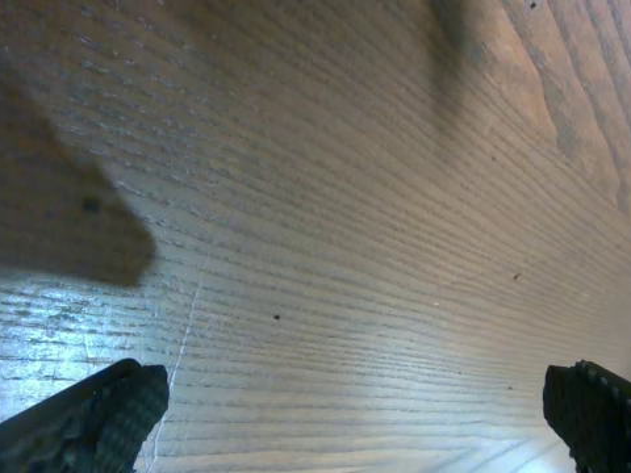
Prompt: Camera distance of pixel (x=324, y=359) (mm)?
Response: 162

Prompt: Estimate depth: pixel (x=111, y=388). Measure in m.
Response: 0.082

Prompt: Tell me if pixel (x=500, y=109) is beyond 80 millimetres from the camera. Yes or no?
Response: Yes.

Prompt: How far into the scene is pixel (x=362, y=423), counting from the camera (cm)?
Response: 19.6

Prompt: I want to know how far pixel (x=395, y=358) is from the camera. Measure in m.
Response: 0.185

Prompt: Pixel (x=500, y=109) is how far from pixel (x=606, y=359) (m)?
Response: 0.313

